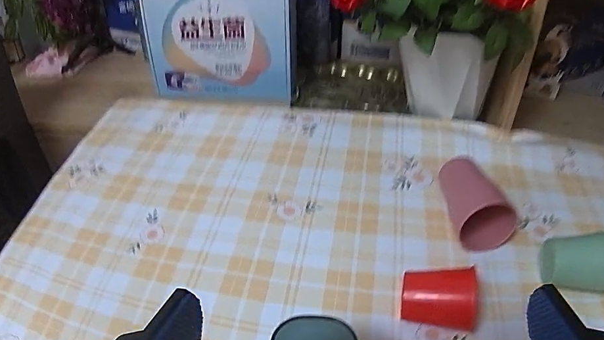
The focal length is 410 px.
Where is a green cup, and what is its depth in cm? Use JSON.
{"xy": [603, 260], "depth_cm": 36.9}
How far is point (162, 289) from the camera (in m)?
0.371
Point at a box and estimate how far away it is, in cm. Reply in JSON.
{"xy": [217, 28], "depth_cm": 62.0}
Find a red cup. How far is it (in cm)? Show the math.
Location: (443, 298)
Edges: (401, 299), (478, 299)
Apparent size = 478 - 401 = 77 px
Real size ~ 6.7 cm
Depth = focal length * real size / apparent size = 410 * 6.7 / 77 = 35.7 cm
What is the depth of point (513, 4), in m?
0.417
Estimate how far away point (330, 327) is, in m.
0.269
